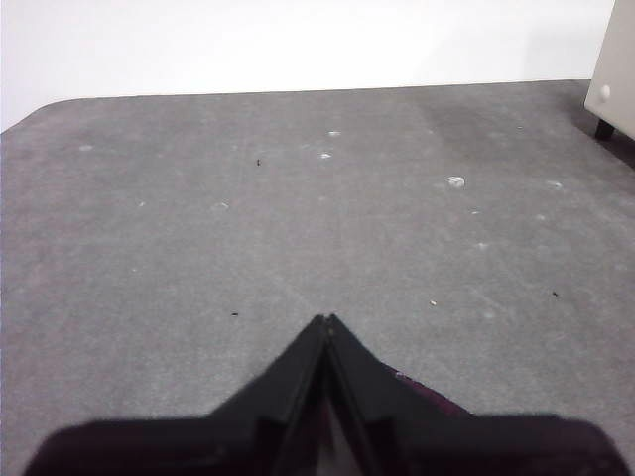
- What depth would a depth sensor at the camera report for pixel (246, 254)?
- 359 mm
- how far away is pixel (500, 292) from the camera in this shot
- 317 mm
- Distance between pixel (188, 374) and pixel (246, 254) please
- 118 mm
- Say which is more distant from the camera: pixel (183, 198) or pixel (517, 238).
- pixel (183, 198)
